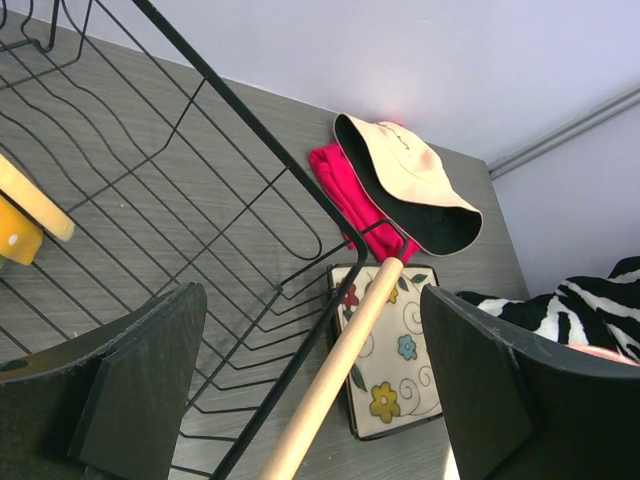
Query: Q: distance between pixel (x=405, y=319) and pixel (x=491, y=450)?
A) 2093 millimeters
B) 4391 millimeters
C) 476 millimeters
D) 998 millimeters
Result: C) 476 millimeters
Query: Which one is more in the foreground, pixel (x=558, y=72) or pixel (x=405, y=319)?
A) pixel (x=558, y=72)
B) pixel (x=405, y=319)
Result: B) pixel (x=405, y=319)
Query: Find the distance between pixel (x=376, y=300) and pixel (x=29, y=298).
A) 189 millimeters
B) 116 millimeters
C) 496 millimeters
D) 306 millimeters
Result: D) 306 millimeters
